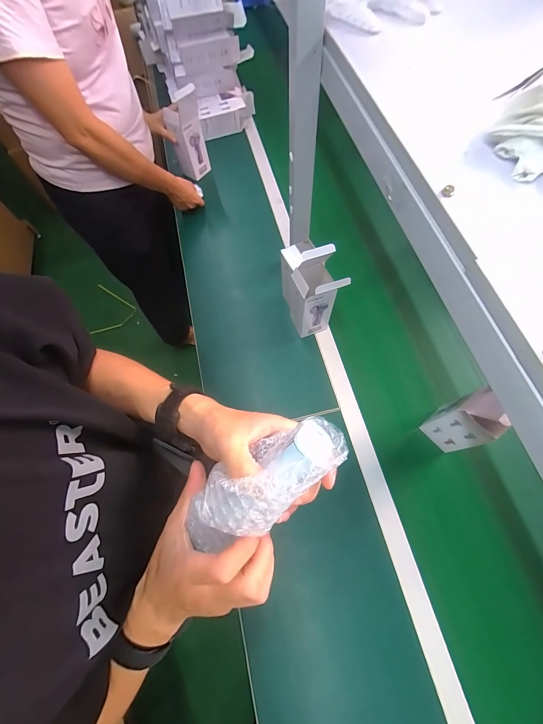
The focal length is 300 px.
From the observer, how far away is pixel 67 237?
1.882 metres

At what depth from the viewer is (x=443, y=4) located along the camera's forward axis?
17.68 inches

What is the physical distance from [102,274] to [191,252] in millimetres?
1129

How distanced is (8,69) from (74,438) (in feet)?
2.298

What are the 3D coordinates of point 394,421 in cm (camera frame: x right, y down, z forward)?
(30.4, 14.7, 73.9)

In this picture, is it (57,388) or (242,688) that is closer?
(57,388)

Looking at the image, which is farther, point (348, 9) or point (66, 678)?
point (348, 9)

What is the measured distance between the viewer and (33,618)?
0.198 metres

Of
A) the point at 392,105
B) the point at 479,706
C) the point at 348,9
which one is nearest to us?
the point at 348,9

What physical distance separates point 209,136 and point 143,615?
129.9 centimetres

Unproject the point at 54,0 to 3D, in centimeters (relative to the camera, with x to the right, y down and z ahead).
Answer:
(-37.7, -62.9, 52.2)

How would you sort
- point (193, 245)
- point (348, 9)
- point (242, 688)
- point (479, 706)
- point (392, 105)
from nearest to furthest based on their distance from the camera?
point (348, 9), point (392, 105), point (479, 706), point (193, 245), point (242, 688)

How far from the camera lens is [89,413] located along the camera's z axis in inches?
10.48

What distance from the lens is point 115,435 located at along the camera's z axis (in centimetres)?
29.2

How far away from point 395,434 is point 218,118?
3.786ft

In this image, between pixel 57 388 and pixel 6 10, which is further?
pixel 6 10

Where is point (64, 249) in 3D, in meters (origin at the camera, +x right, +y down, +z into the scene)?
(-1.268, -0.692, 1.840)

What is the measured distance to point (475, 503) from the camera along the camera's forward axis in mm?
636

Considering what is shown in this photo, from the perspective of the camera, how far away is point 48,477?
0.219m

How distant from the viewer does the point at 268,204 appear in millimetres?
924

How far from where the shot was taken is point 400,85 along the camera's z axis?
0.498 metres

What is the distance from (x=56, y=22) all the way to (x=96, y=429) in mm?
763

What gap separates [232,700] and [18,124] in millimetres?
1767
